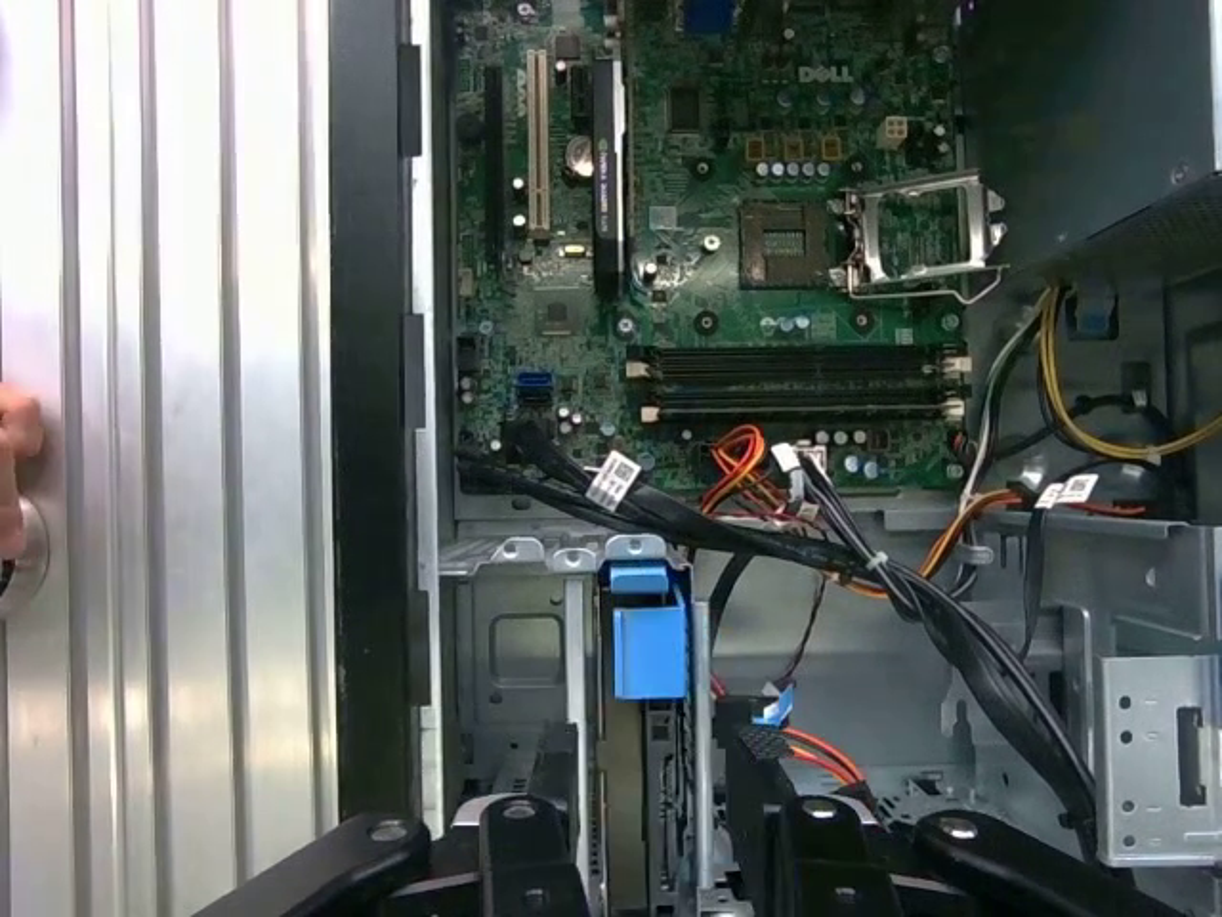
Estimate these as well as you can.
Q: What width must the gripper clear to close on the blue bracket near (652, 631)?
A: 0.022 m
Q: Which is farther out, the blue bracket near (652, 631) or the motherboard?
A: The motherboard
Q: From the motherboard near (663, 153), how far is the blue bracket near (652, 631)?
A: 0.247 m
